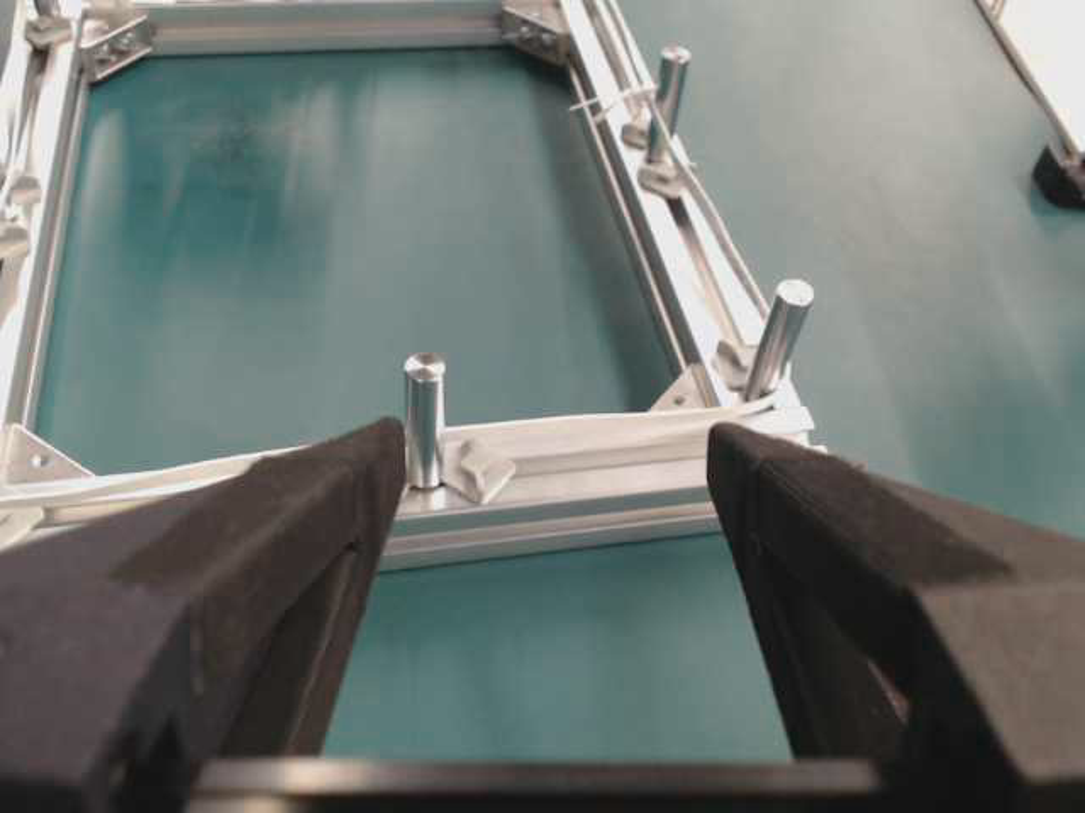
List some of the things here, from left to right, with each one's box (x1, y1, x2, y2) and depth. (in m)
aluminum frame: [0, 0, 814, 569], 0.425 m
metal cylindrical peg: [403, 352, 446, 489], 0.313 m
white cable: [604, 0, 770, 317], 0.474 m
metal cylindrical peg: [648, 46, 692, 163], 0.447 m
metal cylindrical peg: [743, 279, 814, 401], 0.346 m
black plastic part: [1032, 147, 1085, 210], 0.531 m

